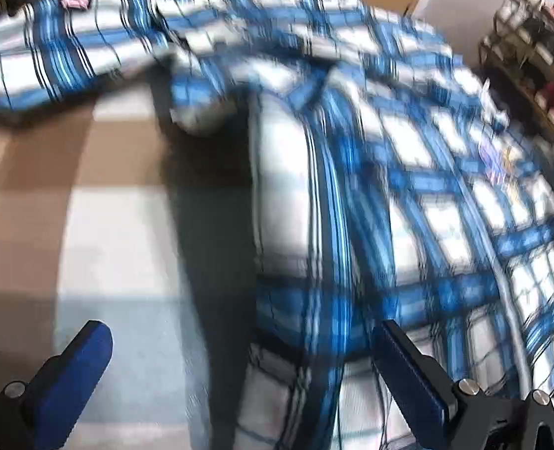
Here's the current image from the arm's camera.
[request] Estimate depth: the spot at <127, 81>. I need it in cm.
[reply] About 18.7 cm.
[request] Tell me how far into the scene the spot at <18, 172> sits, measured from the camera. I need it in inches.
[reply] Approximately 5.1 in.
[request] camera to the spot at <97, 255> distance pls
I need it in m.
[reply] About 0.128 m from the camera.
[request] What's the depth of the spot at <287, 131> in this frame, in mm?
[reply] Estimated at 125 mm.
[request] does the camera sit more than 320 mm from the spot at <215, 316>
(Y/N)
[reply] N
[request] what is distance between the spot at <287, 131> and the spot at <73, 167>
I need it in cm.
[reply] Best guess: 12.0 cm.
